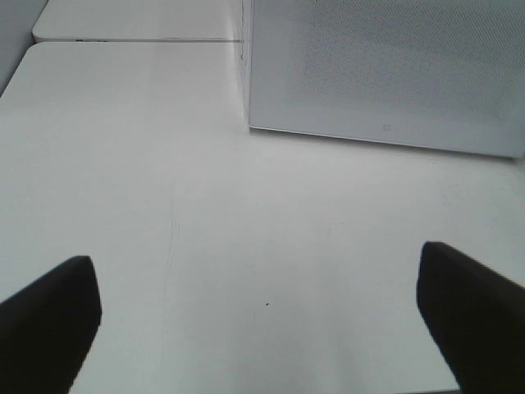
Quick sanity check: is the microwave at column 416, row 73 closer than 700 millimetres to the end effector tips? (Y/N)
Y
